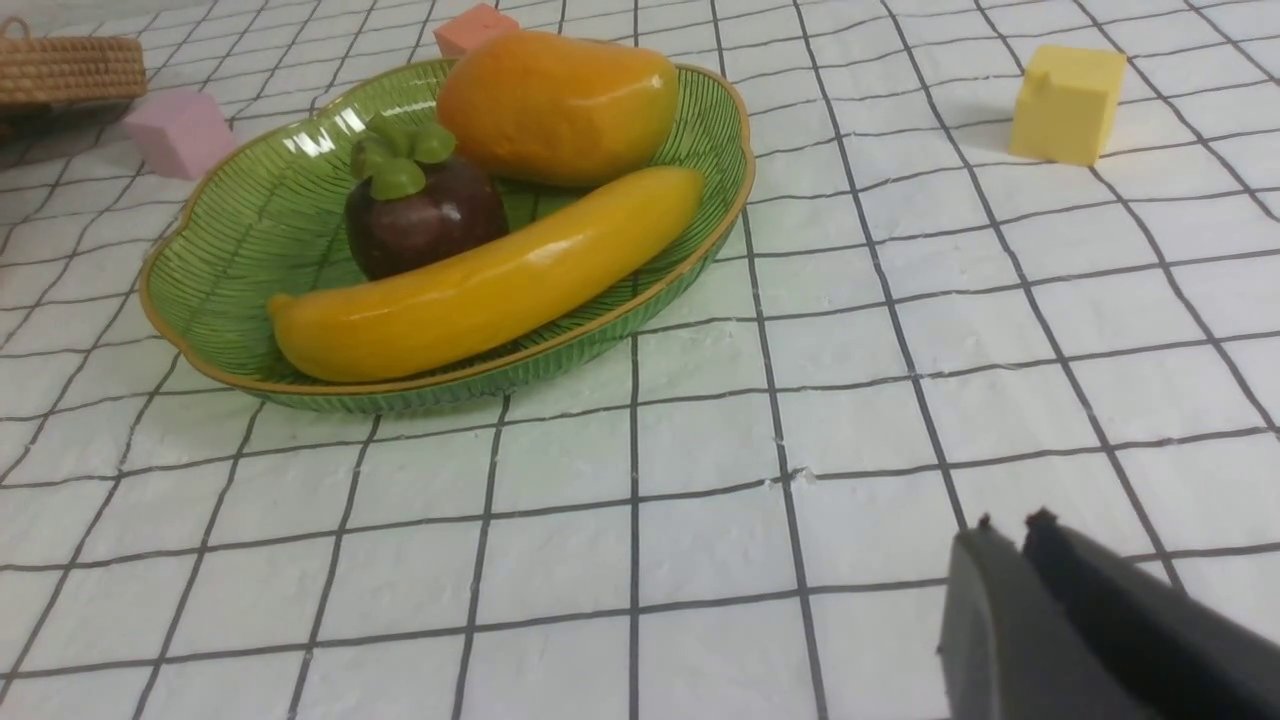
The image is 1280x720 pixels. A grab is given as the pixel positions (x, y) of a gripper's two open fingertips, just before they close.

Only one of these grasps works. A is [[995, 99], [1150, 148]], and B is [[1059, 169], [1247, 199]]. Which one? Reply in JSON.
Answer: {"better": "A", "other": "misses"}

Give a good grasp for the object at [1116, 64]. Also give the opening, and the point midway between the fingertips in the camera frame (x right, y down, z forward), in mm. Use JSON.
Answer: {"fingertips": [[995, 114], [1144, 132]], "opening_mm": 59, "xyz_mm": [171, -107, 383]}

